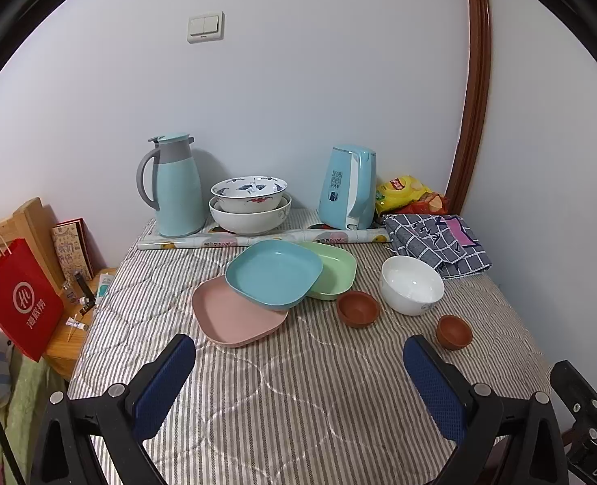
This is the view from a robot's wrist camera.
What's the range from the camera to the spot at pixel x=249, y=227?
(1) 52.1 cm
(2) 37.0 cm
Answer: 1
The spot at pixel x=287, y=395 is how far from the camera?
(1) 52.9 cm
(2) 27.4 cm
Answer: 2
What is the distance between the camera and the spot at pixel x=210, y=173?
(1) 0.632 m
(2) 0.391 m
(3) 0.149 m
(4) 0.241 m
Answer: 1
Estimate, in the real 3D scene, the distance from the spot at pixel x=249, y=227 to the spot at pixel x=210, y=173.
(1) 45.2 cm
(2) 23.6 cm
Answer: 2
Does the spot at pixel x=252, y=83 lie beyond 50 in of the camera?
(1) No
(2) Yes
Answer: 1
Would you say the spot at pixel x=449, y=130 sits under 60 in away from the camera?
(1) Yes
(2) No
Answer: 1
